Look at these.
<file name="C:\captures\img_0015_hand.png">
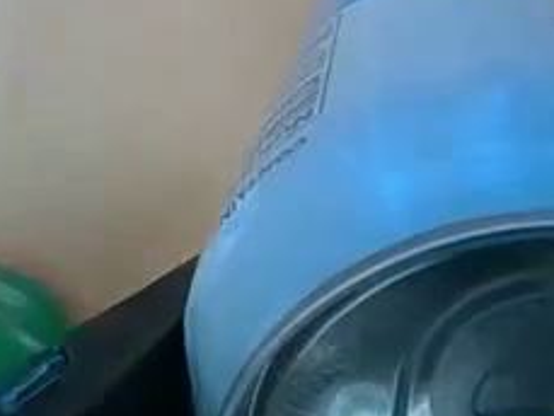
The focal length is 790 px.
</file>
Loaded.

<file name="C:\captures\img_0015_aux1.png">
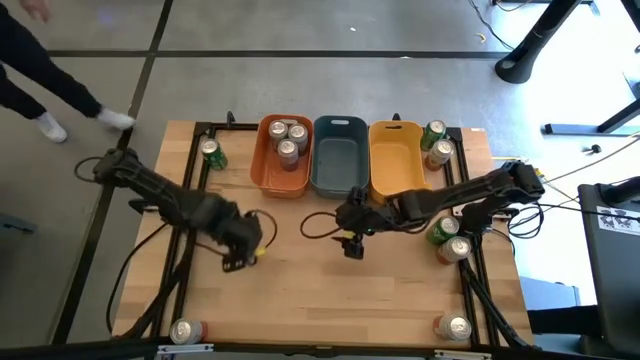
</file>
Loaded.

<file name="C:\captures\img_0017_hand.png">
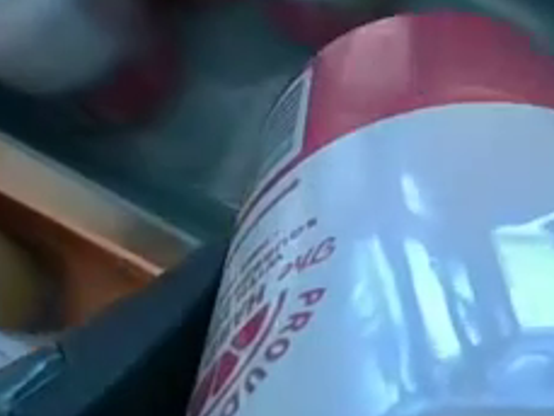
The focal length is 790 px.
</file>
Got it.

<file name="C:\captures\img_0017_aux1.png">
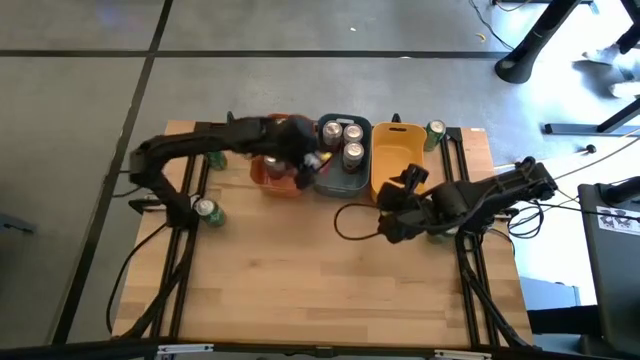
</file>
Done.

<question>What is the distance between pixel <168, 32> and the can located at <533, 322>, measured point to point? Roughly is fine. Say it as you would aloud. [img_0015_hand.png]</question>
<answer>twenty centimetres</answer>
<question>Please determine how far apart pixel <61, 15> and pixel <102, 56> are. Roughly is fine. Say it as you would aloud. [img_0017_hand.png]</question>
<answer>four centimetres</answer>
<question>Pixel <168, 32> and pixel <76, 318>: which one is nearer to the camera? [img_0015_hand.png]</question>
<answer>pixel <168, 32></answer>
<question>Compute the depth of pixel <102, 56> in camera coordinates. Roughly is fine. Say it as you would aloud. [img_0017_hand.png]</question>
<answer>thirty centimetres</answer>
